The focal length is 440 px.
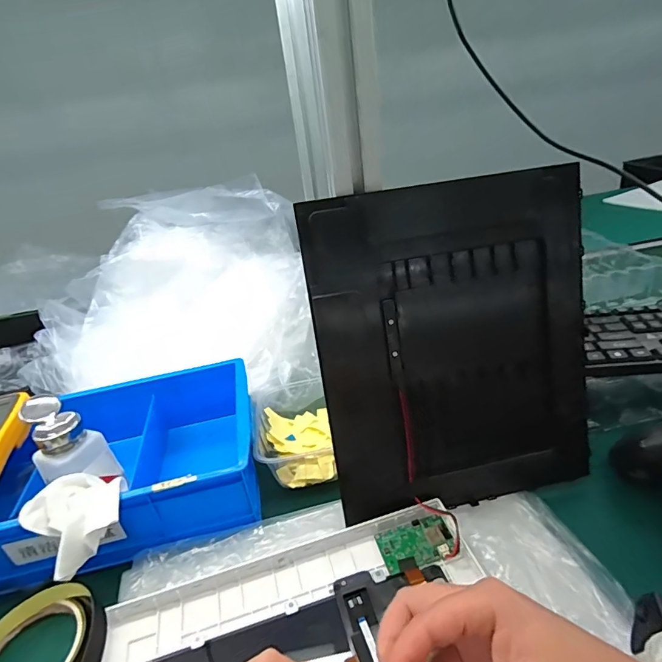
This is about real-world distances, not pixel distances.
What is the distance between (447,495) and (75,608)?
34.0 cm

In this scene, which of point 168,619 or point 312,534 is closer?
point 168,619

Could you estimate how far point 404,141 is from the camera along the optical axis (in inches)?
30.62

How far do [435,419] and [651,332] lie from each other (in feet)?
1.017

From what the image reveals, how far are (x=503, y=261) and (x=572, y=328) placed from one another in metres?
0.100

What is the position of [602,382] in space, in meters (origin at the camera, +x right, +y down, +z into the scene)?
(0.303, 0.058, 0.491)

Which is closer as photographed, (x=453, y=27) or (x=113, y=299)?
(x=453, y=27)

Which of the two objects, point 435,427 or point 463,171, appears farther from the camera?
point 463,171

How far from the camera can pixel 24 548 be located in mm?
397

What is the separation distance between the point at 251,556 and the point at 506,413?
10.53 inches

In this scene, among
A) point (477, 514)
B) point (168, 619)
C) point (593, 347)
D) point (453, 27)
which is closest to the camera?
point (168, 619)

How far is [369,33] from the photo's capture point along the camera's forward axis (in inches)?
27.65

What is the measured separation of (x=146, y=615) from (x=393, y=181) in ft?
2.432

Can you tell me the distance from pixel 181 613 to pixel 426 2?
2.578 feet

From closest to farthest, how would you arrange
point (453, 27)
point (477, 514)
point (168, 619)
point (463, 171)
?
point (168, 619), point (477, 514), point (453, 27), point (463, 171)

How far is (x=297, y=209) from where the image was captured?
343 millimetres

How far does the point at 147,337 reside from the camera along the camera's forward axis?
0.694 metres

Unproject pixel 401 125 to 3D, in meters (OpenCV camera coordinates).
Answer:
(0.122, -0.357, 0.766)

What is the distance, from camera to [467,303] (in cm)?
37.9

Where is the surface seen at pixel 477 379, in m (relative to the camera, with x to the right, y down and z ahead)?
(0.132, 0.044, 0.397)

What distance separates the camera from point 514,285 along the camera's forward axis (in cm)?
37.9

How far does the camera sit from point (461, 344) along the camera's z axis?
0.385m

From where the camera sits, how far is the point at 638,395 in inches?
19.61
